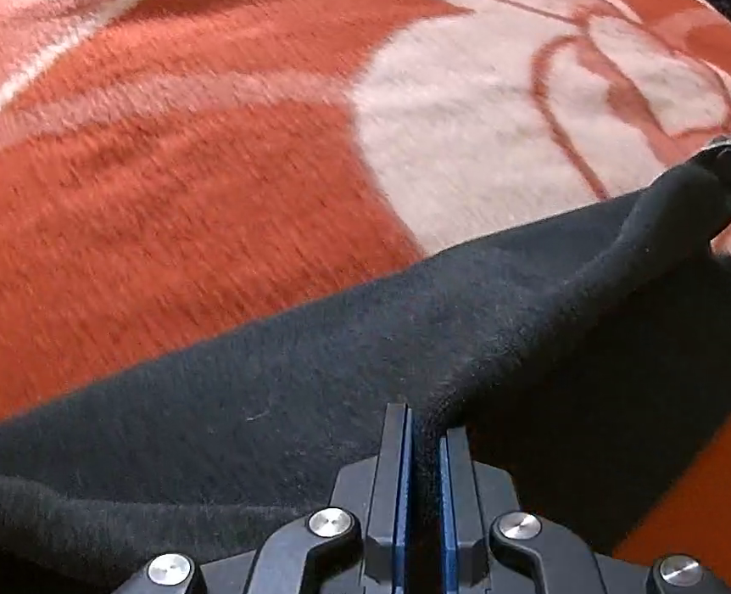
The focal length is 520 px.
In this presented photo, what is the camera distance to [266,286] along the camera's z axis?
26.0cm

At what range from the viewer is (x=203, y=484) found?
0.513 feet

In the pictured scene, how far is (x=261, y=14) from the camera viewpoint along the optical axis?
1.238ft

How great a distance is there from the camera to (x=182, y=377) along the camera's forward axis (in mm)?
177

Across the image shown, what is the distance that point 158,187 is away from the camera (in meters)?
0.278

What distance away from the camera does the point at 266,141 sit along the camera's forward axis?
309 millimetres

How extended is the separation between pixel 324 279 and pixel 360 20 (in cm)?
25.8

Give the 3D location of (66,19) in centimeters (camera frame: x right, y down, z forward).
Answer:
(-25.3, -22.3, 33.5)

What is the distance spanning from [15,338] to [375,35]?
341 millimetres

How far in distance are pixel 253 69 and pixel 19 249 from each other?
20.0cm

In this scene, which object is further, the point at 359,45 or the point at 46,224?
the point at 359,45

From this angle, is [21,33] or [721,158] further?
[21,33]

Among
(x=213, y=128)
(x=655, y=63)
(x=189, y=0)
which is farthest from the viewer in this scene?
(x=655, y=63)

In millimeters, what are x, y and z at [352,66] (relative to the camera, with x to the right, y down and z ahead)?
(-13, -170, 363)

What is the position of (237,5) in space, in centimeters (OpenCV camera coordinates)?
(-11.3, -23.9, 37.9)

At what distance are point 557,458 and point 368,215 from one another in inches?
6.69

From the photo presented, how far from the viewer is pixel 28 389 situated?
0.688ft

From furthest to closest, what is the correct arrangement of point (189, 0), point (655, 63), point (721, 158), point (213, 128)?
point (655, 63), point (189, 0), point (213, 128), point (721, 158)

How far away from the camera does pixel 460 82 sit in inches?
15.00

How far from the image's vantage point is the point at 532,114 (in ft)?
1.247

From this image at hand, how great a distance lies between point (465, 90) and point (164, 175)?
233 millimetres

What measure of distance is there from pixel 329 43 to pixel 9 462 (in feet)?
1.159

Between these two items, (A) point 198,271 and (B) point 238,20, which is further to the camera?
(B) point 238,20
